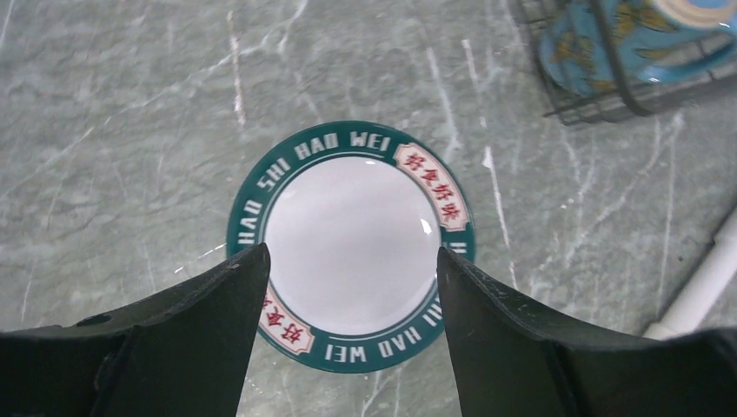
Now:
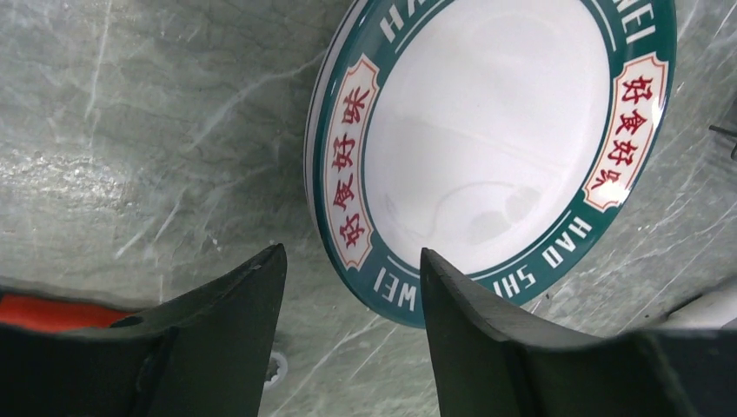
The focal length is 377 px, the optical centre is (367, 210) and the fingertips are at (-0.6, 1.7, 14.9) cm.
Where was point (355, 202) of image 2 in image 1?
[286, 318]
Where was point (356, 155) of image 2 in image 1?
[272, 297]
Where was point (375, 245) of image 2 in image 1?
[316, 334]
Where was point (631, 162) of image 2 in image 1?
[453, 193]
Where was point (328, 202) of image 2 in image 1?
[265, 326]
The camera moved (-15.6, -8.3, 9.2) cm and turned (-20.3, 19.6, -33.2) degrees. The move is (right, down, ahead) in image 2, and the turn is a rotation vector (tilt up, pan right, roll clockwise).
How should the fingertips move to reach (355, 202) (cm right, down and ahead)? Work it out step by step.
In image 1: (286, 318)
Lens distortion: small
With the camera's turn undone = (286, 318) rotated by (20.3, -19.6, 33.2) degrees = (127, 82)
Parallax in x = 127 - 355 = -228 px
Pixels from centre = 127 - 367 = -240 px
Depth = (focal length × move right - pixels from centre × move ahead) / parallax = (377 × (-15.6) - (-240) × 9.2) / (-228) = (-5881.2 - (-2208)) / (-228) = -3673.2 / (-228) = 16.1 cm
Right of the camera = (x - centre x) × depth / focal length = (355 - 367) × 16.1 / 377 = -0.5 cm
Down from the camera = (y - centre y) × depth / focal length = (202 - 210) × 16.1 / 377 = -0.3 cm
Offset = (right, down, depth) - fingertips = (-0.5, -0.3, 16.1) - (-0.6, 1.7, 14.9) = (0.1, -2.0, 1.2) cm
Between the fingers? no
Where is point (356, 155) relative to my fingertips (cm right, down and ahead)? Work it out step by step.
In image 1: (272, 297)
Lens distortion: small
With the camera's turn undone = (272, 297) rotated by (20.3, -19.6, 33.2) degrees = (121, 50)
Parallax in x = 121 - 356 = -235 px
Pixels from centre = 121 - 367 = -246 px
Depth = (focal length × move right - pixels from centre × move ahead) / parallax = (377 × (-15.6) - (-246) × 9.2) / (-235) = (-5881.2 - (-2263.2)) / (-235) = -3618 / (-235) = 15.4 cm
Right of the camera = (x - centre x) × depth / focal length = (356 - 367) × 15.4 / 377 = -0.4 cm
Down from the camera = (y - centre y) × depth / focal length = (155 - 210) × 15.4 / 377 = -2.2 cm
Offset = (right, down, depth) - fingertips = (-0.4, -2.2, 15.4) - (-0.6, 1.7, 14.9) = (0.2, -3.9, 0.5) cm
Between the fingers? no
